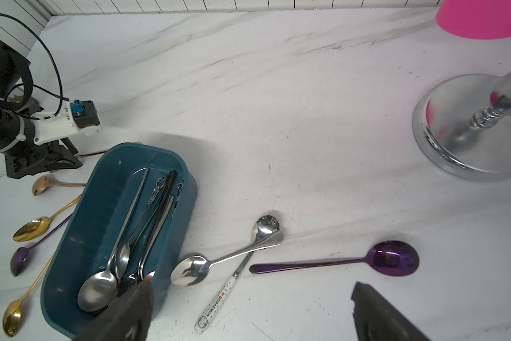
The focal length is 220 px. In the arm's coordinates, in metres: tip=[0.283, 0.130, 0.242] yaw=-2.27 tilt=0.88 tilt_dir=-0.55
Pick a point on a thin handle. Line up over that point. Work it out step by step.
Thin handle: at (215, 305)
Where the gripper would land: (282, 278)
Error right in the image ~ -0.093 m
Error up in the image ~ -0.031 m
Image right, in the arm's axes = (cos(yaw), sin(yaw)) = (cos(-2.27), sin(-2.27)) = (-0.644, -0.765)
Image up, in the arm's axes = (-sin(yaw), cos(yaw)) = (0.765, -0.644)
Move = error right * image right + error up * image up = -0.093 * (-0.644, -0.765) + (-0.031) * (0.765, -0.644) = (0.036, 0.091) m
Goal = tip + move = (0.283, 0.130) + (0.036, 0.091) = (0.319, 0.221) m
Distance to move = sqrt(0.036**2 + 0.091**2) = 0.098 m
Lined up before moving (within 0.02 m)? 0.098 >= 0.02, so no
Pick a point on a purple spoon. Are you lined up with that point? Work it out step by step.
Purple spoon: at (393, 257)
Where the gripper would land: (282, 278)
Error right in the image ~ 0.135 m
Error up in the image ~ 0.024 m
Image right, in the arm's axes = (cos(yaw), sin(yaw)) = (cos(-2.27), sin(-2.27)) = (-0.644, -0.765)
Image up, in the arm's axes = (-sin(yaw), cos(yaw)) = (0.765, -0.644)
Move = error right * image right + error up * image up = 0.135 * (-0.644, -0.765) + 0.024 * (0.765, -0.644) = (-0.069, -0.119) m
Goal = tip + move = (0.283, 0.130) + (-0.069, -0.119) = (0.214, 0.011) m
Distance to move = sqrt((-0.069)**2 + (-0.119)**2) = 0.138 m
Lined up (within 0.02 m)? 0.138 >= 0.02, so no
